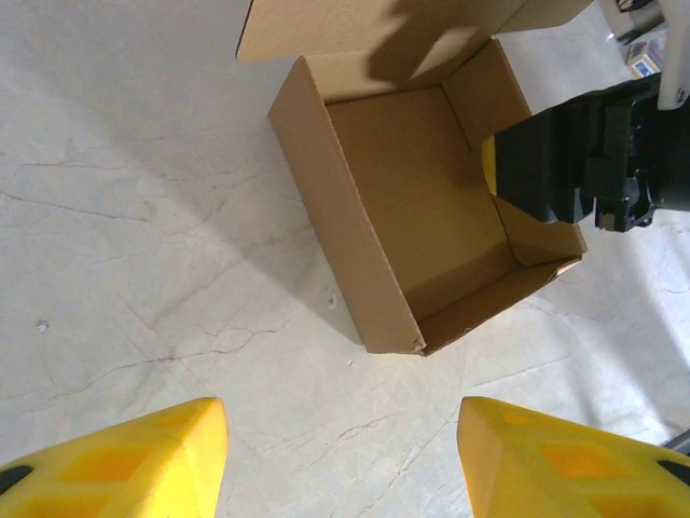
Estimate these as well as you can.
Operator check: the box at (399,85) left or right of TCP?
Right.
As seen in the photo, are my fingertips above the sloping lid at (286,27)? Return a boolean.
False.
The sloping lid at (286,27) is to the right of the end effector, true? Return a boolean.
False
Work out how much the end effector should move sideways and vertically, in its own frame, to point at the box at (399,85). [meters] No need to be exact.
Right: 0.04 meters, up: 0.05 meters.
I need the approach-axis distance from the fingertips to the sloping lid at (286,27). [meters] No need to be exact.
Approximately 0.12 meters.
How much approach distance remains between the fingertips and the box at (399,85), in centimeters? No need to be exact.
Approximately 24 centimeters.
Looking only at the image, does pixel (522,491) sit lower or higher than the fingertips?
Lower.
